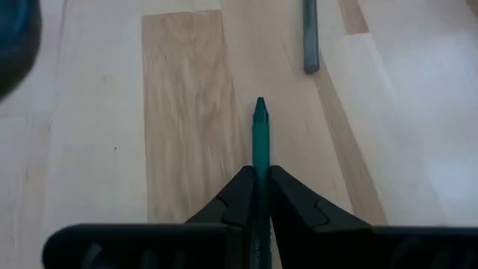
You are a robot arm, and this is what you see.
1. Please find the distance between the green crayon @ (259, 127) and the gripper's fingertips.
3.1 cm
